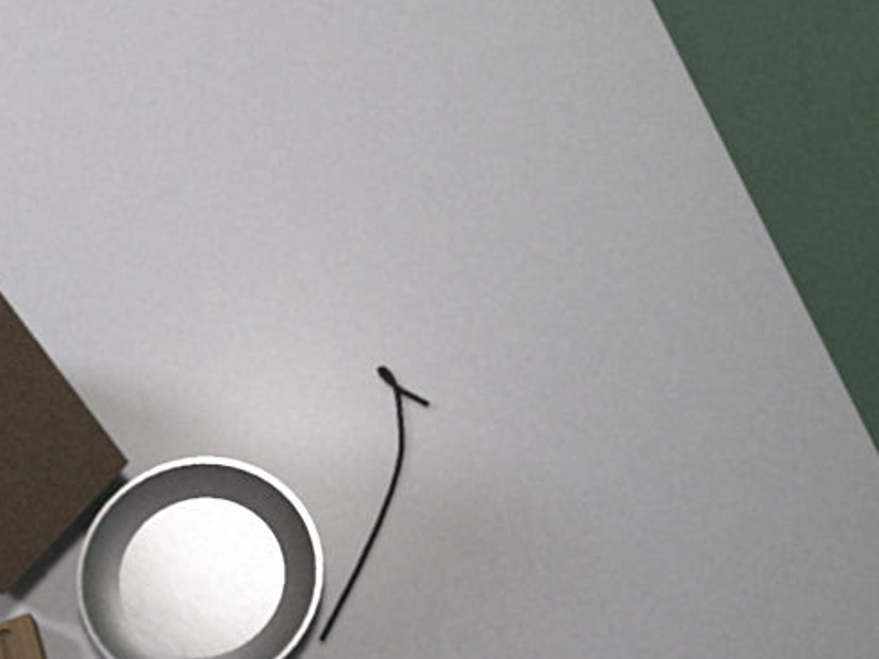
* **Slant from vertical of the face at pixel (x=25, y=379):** 24°
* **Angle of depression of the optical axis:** 61°
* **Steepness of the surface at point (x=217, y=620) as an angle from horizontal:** 0°
